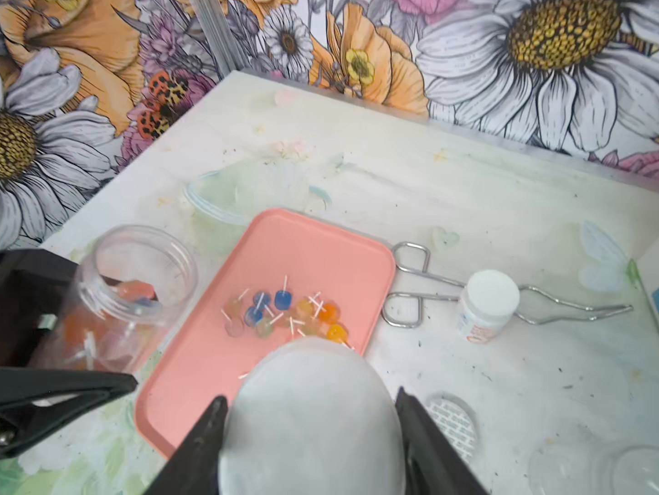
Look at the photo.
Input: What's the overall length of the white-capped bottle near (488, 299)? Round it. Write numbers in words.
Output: Seven centimetres
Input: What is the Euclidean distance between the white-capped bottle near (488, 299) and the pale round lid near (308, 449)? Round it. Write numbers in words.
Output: Twenty-four centimetres
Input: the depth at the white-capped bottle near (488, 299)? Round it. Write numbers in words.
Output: Twenty-seven centimetres
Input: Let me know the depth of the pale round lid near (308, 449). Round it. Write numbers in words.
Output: Eight centimetres
